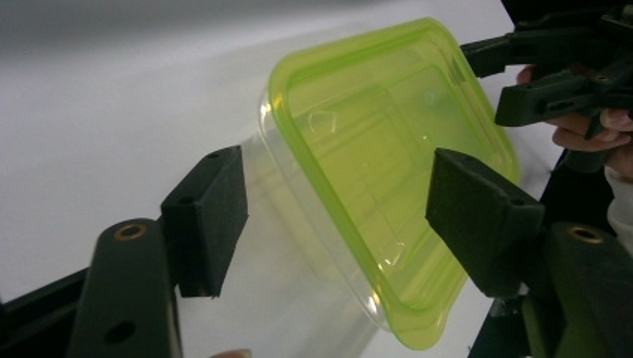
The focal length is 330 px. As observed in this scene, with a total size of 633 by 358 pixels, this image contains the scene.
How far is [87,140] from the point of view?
4.47 inches

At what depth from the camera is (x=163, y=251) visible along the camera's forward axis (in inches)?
2.47

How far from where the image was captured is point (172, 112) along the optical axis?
0.441 feet

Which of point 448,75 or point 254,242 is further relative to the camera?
point 448,75

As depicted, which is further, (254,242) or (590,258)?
(254,242)

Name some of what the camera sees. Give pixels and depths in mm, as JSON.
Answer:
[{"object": "green lid", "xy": [388, 166], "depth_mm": 204}]

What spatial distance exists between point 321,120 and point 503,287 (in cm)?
12.6

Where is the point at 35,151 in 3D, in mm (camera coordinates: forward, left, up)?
(104, 91, 9)

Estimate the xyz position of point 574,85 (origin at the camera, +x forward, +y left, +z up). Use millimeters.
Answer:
(173, -139, 50)

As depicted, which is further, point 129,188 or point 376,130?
point 376,130

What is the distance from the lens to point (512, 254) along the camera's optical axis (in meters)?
0.079

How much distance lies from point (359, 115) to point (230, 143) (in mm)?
87

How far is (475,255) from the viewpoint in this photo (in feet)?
0.286

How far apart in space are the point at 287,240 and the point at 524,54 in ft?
0.686

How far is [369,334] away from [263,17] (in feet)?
0.583

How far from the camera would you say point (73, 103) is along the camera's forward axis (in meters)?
0.115

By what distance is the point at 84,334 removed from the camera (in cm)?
4.4

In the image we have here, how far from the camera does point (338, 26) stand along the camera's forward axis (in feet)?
0.712
